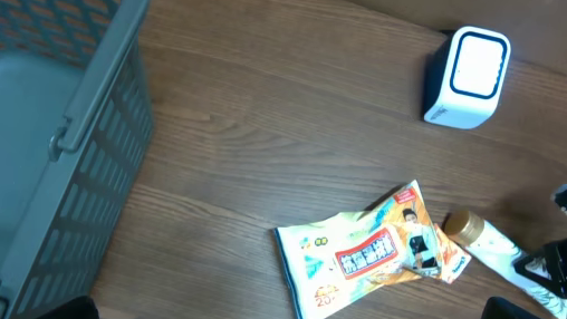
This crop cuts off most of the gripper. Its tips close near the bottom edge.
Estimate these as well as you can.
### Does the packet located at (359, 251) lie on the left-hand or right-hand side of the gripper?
Right.

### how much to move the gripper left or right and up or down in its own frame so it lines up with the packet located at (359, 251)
Right: 10.0cm, down: 20.7cm.

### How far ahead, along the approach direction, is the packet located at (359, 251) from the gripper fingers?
31.7cm.

